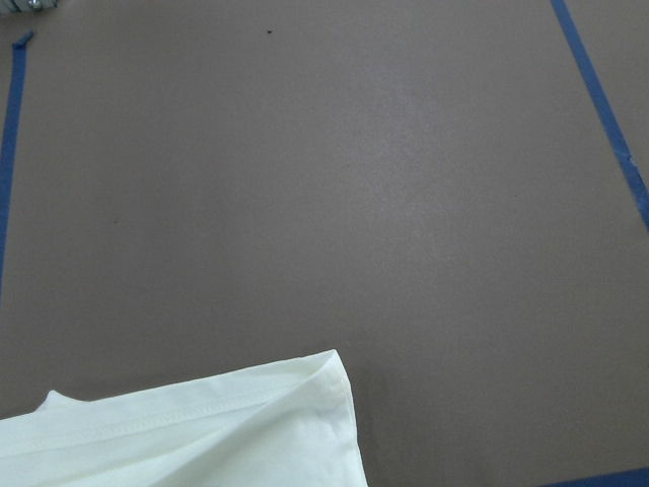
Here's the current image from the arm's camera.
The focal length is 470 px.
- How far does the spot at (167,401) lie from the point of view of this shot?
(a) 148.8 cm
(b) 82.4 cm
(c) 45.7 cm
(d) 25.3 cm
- (d) 25.3 cm
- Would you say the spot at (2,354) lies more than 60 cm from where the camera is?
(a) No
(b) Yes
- (a) No
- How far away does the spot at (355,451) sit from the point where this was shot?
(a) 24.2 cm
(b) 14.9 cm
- (a) 24.2 cm
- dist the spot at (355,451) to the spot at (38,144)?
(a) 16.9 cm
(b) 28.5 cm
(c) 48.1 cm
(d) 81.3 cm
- (b) 28.5 cm
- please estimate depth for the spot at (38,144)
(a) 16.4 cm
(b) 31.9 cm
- (b) 31.9 cm
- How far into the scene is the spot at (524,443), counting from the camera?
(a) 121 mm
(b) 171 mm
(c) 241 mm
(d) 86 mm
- (c) 241 mm
